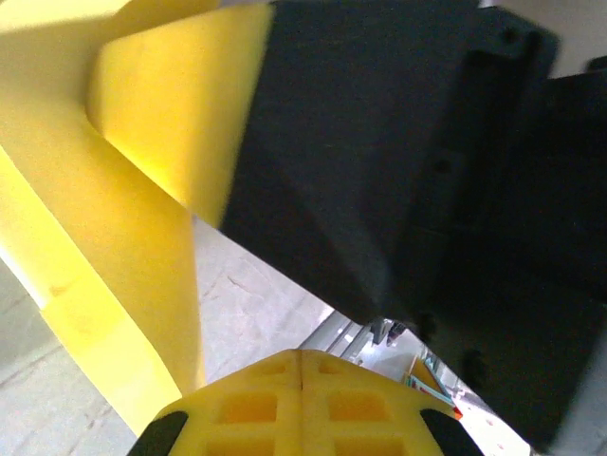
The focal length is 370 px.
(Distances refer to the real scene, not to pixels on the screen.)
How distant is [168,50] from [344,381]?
6.8cm

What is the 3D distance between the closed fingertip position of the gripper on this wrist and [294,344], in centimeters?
12.1

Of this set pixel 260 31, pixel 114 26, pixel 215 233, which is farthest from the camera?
pixel 215 233

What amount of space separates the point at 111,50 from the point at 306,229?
0.049 meters

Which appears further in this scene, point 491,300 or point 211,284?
point 211,284

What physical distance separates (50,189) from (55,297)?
26 millimetres

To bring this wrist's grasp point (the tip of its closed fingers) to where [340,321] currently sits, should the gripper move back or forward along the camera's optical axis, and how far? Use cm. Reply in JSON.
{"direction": "forward", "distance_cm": 17.6}

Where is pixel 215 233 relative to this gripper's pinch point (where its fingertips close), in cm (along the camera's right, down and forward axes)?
(-2.8, -3.4, 2.9)

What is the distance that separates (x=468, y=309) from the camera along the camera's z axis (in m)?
0.068

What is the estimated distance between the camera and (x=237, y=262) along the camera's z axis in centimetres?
13.7

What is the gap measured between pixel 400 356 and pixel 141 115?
1.892 feet

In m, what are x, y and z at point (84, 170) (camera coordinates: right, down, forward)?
(-0.043, -0.012, 0.075)

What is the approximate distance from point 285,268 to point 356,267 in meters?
0.012

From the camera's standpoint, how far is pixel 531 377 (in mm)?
55

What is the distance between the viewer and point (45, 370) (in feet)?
0.287

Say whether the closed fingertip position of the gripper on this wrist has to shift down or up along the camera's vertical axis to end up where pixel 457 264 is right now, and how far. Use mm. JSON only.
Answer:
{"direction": "up", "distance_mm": 28}

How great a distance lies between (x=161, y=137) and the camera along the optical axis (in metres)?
0.061

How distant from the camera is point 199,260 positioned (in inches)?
4.72

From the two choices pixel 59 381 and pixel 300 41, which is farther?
pixel 59 381

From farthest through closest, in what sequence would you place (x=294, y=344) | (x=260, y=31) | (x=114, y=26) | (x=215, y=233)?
(x=294, y=344)
(x=215, y=233)
(x=114, y=26)
(x=260, y=31)

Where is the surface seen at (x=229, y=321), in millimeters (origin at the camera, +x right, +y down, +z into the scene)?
(-27, 36, 146)

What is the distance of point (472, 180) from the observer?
0.070 meters

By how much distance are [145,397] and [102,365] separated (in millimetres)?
18

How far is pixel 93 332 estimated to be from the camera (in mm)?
89

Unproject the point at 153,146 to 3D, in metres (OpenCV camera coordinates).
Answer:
(-0.024, -0.014, 0.062)

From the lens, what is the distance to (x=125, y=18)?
75mm

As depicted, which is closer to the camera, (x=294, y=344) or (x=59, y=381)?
(x=59, y=381)
